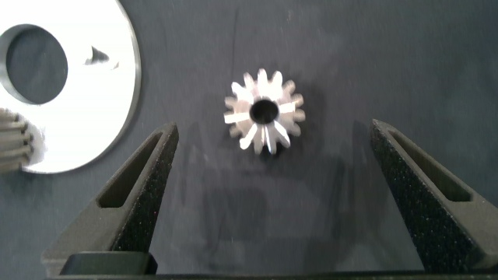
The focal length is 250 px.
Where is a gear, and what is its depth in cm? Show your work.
Location: (265, 115)
Edges: (264, 71), (264, 145)
Span in the image = 145 - 71 = 74 px
True span ≈ 3.9 cm
Distance = focal length × true span / span in the image = 250 × 3.9 / 74 = 13.2 cm
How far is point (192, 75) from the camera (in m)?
0.158
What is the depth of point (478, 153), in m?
0.147
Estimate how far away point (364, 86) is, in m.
0.148
